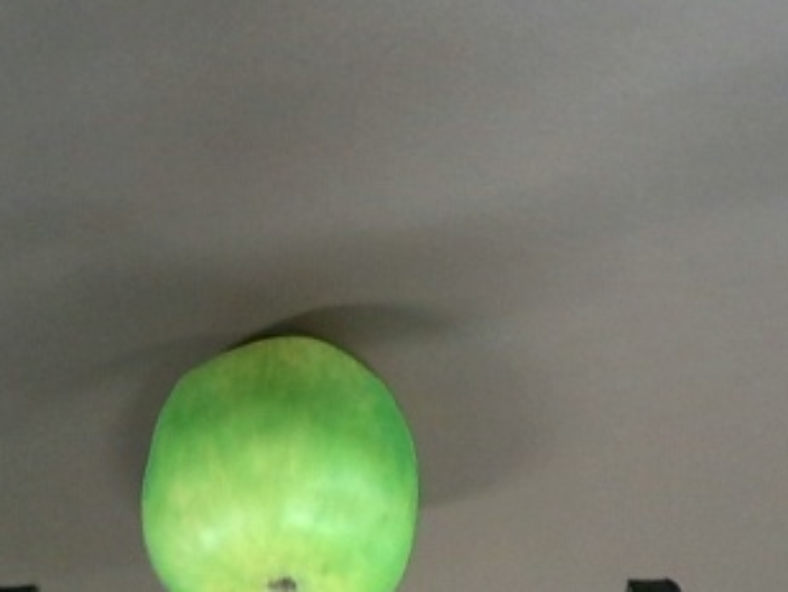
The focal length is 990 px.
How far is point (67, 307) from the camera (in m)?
0.294
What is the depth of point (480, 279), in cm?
29.6
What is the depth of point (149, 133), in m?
0.270
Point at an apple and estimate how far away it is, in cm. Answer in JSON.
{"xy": [281, 488], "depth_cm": 25.2}
